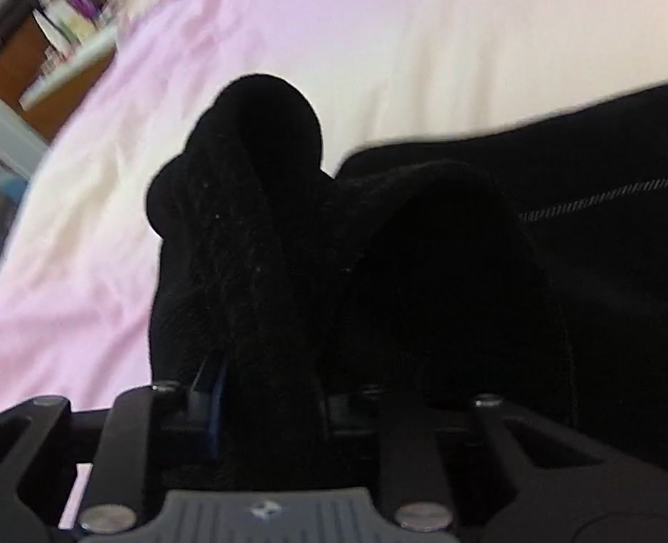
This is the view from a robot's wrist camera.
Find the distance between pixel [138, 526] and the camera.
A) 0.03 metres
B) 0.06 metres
B
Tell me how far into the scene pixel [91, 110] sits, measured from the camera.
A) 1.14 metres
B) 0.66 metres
B
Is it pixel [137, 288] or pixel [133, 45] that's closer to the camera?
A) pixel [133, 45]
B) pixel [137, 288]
B
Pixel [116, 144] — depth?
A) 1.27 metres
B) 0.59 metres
B
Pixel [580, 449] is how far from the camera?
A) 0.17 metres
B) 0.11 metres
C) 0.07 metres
C
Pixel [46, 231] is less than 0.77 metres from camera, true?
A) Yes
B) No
A
